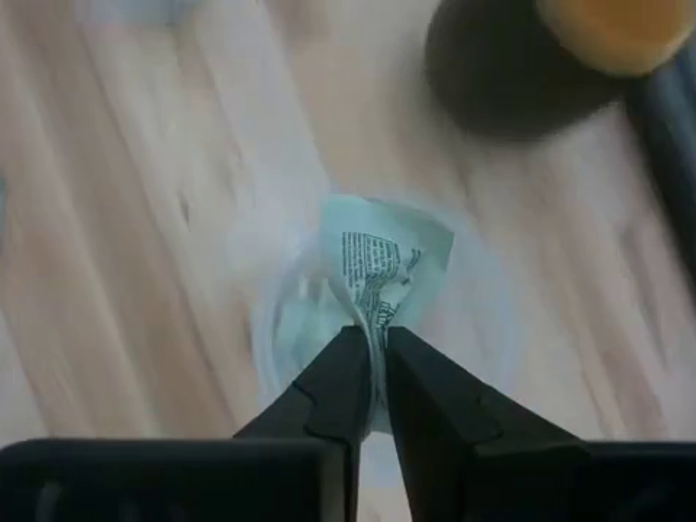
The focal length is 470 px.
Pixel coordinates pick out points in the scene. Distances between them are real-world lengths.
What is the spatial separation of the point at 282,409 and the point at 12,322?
0.680ft

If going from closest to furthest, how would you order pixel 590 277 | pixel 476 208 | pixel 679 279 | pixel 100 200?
1. pixel 100 200
2. pixel 476 208
3. pixel 590 277
4. pixel 679 279

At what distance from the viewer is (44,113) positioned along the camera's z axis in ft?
0.748

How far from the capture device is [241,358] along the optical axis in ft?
0.796

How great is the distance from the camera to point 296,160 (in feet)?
0.874

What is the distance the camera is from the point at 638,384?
320 mm

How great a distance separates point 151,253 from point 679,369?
0.353 m

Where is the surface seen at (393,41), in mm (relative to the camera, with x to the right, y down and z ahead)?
(28, -137, 297)

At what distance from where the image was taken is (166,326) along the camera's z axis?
9.18 inches

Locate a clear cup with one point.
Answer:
(297, 326)

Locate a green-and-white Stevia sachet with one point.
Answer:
(374, 260)

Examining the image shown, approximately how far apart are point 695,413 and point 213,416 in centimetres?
32.4

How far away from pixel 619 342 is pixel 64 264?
0.338 m

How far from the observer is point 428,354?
0.089 metres

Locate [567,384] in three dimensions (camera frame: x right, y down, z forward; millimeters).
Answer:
(139, 79, 303)

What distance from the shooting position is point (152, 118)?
244 mm

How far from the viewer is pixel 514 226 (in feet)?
1.004

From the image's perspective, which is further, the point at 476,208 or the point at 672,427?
the point at 672,427

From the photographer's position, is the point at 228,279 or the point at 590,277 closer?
the point at 228,279
